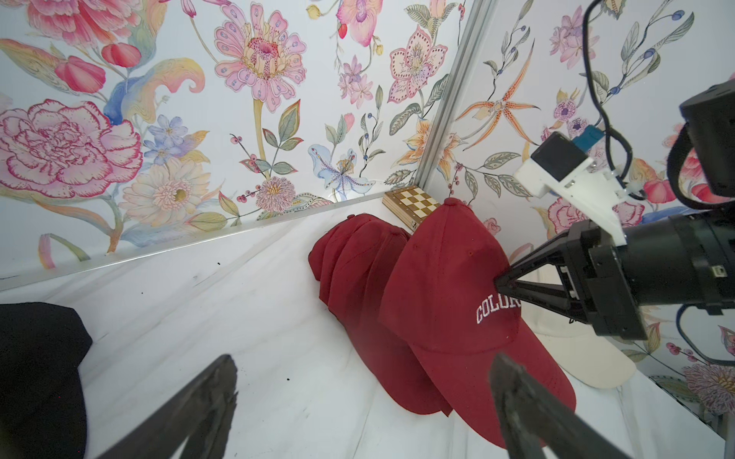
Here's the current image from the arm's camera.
The red cap at pixel 445,310 is located 18.3 centimetres from the end effector's fingertips.
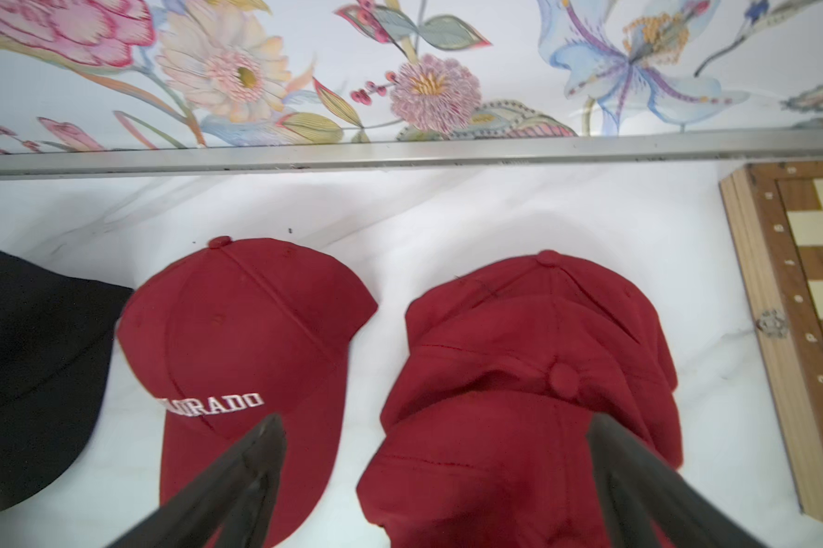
The top button at pixel 218,241 is located 21.5 centimetres from the end effector's fingertips.
